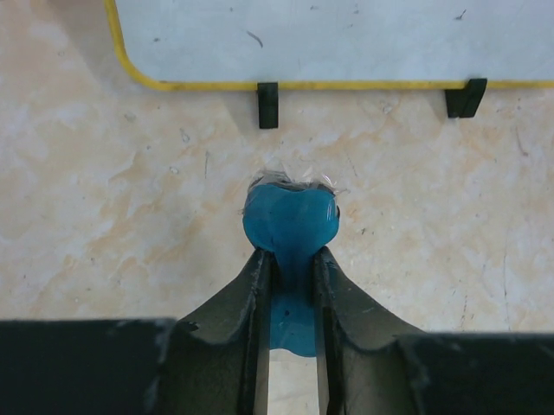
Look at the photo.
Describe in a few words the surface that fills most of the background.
beige, marbled, tile-like surface

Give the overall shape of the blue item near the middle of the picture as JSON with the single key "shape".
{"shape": "hourglass-like, narrower in the middle"}

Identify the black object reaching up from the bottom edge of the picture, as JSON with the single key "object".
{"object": "robot gripper"}

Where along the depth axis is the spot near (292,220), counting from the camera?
Depth: 12.7cm.

